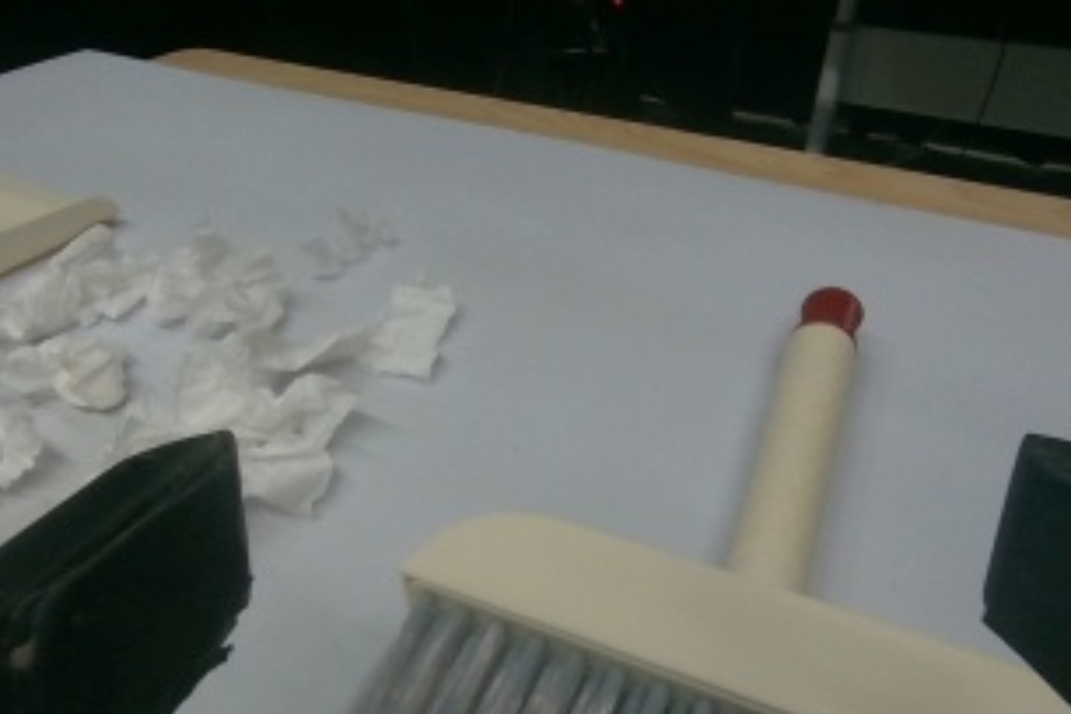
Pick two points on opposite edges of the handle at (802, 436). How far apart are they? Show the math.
True span ≈ 1.9 cm
Opposite edges: (768, 427), (833, 444)
Span in the image = sqrt((833 - 768)^2 + (444 - 427)^2) = 67 px
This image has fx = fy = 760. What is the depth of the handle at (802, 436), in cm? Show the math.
Depth = focal length * true span / span in the image = 760 * 1.9 / 67 = 21.6 cm
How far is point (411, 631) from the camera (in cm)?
17.4
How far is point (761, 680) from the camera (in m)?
0.158
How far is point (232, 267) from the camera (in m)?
0.330
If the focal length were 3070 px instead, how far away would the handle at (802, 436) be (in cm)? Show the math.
Depth = focal length * true span / span in the image = 3070 * 1.9 / 67 = 87.1 cm
